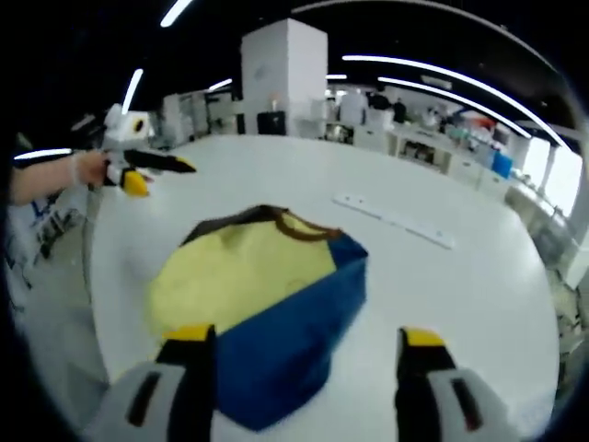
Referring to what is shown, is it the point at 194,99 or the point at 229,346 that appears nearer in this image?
the point at 229,346

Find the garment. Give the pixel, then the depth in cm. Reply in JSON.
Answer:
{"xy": [248, 276], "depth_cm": 27.1}

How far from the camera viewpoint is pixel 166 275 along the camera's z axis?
18.2cm

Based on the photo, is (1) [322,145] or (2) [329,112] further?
(2) [329,112]

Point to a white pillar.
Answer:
[283,63]

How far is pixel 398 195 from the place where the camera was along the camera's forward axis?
492mm

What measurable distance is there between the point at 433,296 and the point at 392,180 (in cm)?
46.0

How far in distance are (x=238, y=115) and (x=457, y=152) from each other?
351.4 centimetres

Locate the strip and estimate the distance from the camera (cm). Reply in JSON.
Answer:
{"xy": [396, 221], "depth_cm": 38.8}

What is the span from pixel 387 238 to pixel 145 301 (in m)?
0.445

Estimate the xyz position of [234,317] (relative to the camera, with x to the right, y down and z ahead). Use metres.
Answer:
(-0.082, 0.096, 0.207)

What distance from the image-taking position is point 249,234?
348mm

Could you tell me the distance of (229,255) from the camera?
0.993 feet

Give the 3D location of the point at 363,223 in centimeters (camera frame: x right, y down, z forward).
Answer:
(12.5, -2.8, 38.4)

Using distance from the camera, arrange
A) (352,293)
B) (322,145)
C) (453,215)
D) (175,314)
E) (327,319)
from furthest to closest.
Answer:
(322,145), (453,215), (352,293), (327,319), (175,314)

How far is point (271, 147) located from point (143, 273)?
848 mm

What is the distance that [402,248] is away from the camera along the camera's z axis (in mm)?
322

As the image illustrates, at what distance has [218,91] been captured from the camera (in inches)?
169.36

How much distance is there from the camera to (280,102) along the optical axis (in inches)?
89.75

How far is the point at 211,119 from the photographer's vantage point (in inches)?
189.67
